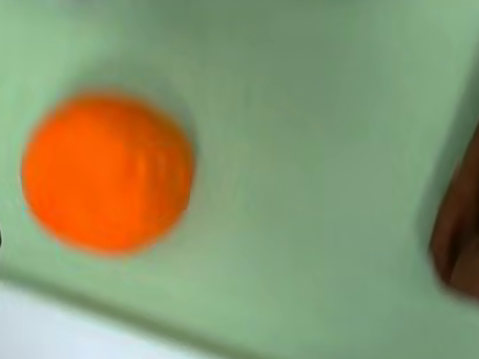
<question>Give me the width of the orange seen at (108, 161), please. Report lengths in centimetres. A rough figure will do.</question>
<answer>About 7 centimetres.</answer>
